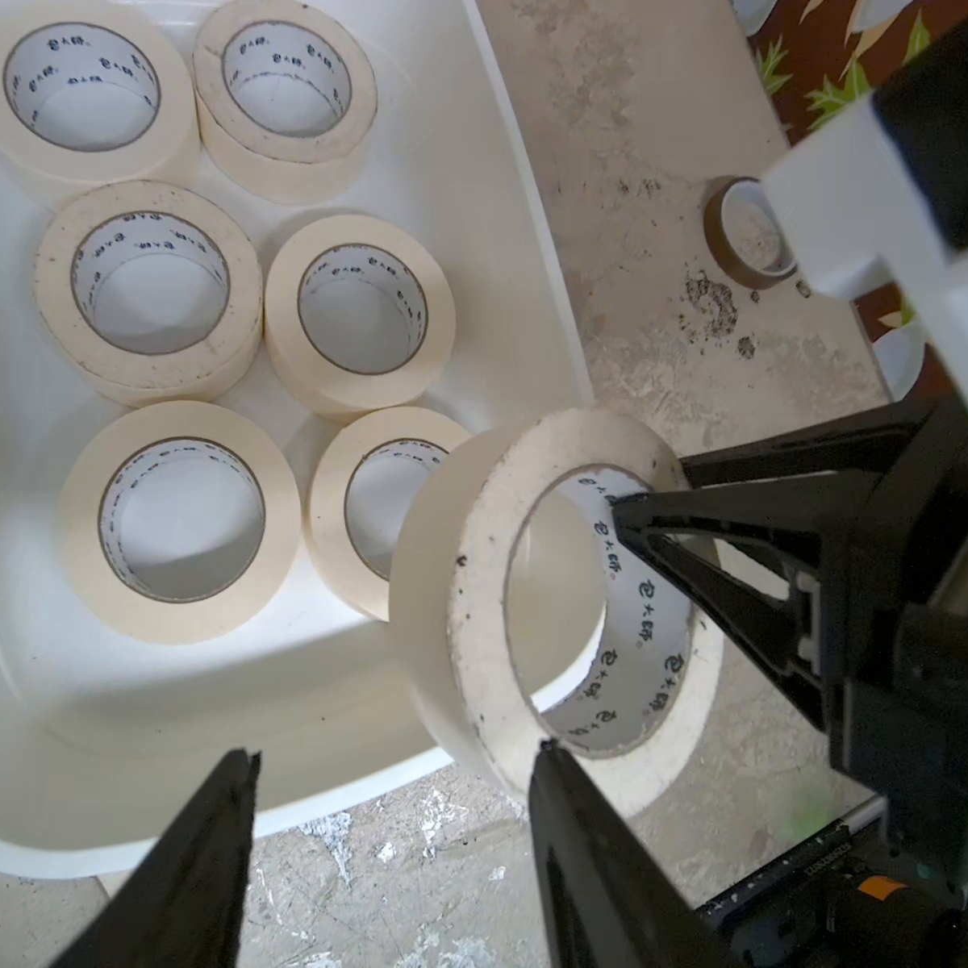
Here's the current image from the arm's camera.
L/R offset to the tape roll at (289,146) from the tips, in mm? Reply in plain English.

About 70 millimetres to the left.

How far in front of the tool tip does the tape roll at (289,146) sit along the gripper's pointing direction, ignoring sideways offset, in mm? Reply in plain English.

320 millimetres.

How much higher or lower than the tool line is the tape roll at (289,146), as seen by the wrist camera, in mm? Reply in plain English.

Shift 106 millimetres up to line up.

